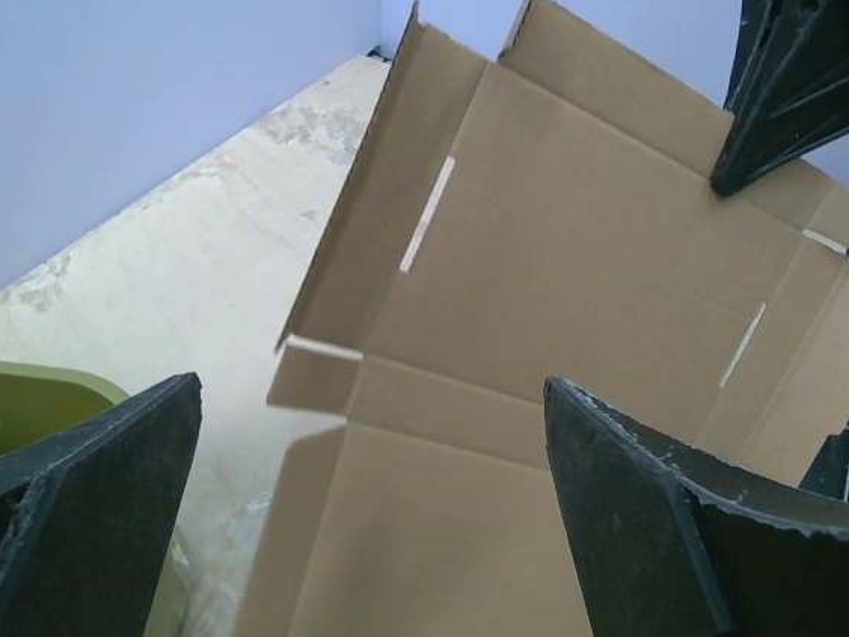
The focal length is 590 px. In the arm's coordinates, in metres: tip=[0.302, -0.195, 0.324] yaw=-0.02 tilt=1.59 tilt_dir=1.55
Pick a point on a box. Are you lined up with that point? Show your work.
Box: at (581, 255)
Going straight down, the gripper lands at: (380, 583)
Gap right in the image ≈ 0.089 m
Gap up in the image ≈ 0.106 m
Image right, in the arm's axes = (cos(yaw), sin(yaw)) = (cos(-0.02), sin(-0.02)) = (1.000, -0.020)
Image up, in the arm's axes = (-sin(yaw), cos(yaw)) = (0.020, 1.000)
Move = gap right × image right + gap up × image up = 0.089 × (1.000, -0.020) + 0.106 × (0.020, 1.000) = (0.091, 0.104) m
Goal = tip + move = (0.302, -0.195) + (0.091, 0.104) = (0.393, -0.091) m
Distance to move = √(0.091² + 0.104²) = 0.138 m
Lined up (within 0.02 m)? 0.138 ≥ 0.02, so no
